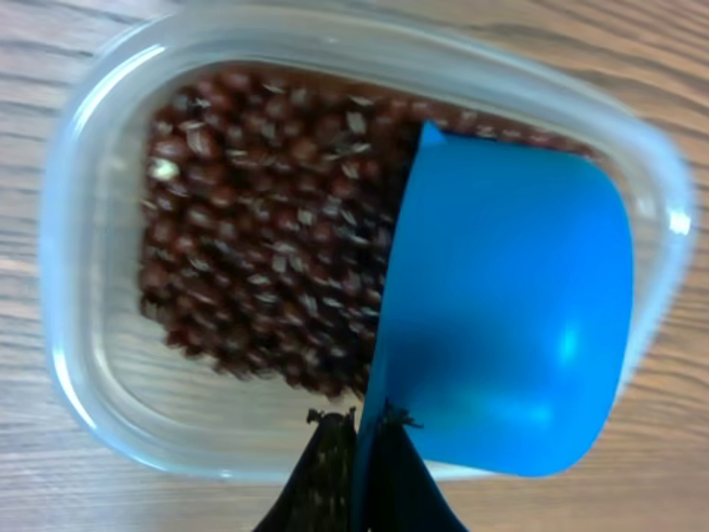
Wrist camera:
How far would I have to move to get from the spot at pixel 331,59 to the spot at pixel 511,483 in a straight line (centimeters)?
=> Approximately 25.0 cm.
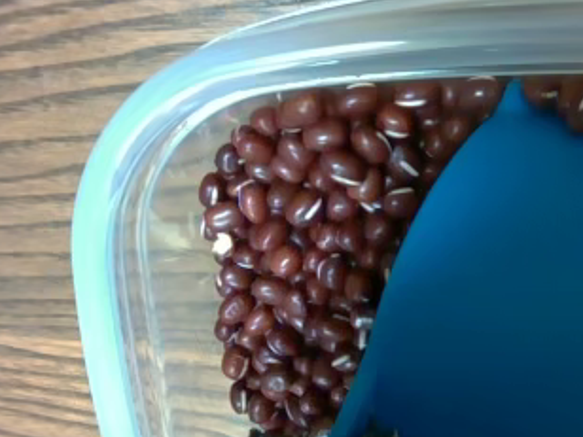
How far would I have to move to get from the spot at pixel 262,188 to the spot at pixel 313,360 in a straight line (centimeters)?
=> Approximately 3.8 cm.
